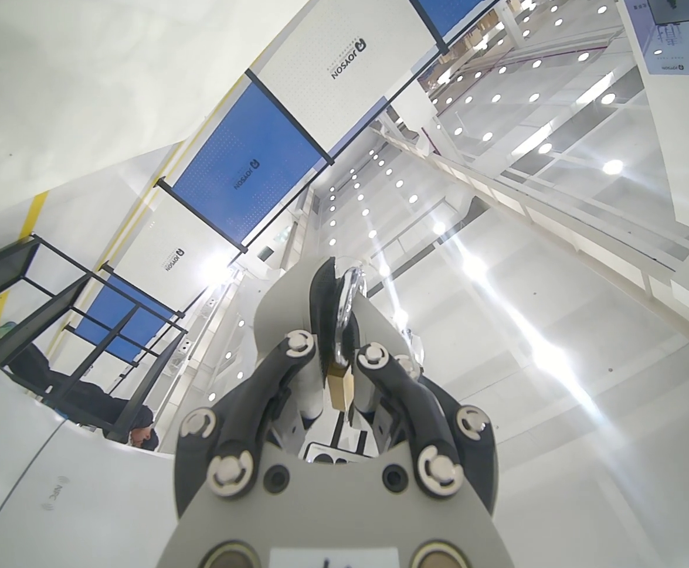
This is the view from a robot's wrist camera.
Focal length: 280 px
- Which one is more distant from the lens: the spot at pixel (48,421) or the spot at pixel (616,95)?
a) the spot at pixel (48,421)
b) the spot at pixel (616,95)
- b
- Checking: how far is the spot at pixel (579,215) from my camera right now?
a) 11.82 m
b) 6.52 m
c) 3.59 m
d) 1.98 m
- b
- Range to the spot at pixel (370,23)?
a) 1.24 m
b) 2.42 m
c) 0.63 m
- b
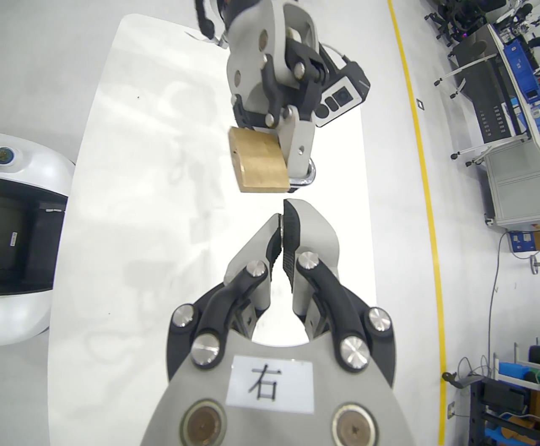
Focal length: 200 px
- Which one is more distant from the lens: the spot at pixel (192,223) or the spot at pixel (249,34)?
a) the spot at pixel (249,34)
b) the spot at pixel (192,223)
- b
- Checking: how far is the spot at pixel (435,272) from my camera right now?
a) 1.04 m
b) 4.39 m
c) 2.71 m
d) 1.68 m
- d
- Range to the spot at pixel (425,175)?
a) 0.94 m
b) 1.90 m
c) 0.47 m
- b
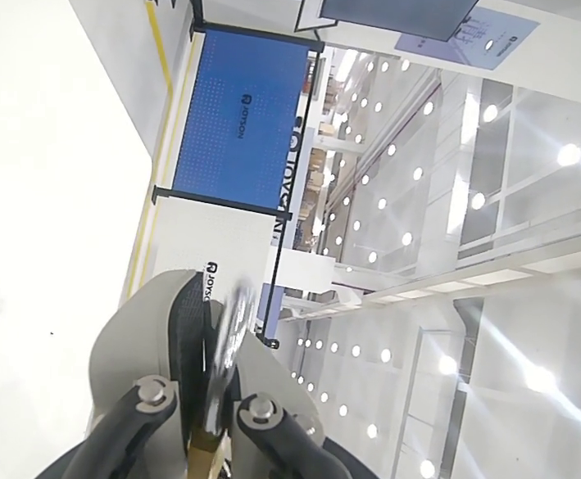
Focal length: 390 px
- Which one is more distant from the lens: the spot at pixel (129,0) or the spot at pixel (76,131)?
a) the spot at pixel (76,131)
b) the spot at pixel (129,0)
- b
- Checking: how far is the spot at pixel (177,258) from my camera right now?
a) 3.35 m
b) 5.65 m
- a
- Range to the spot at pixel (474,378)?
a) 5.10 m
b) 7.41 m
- b
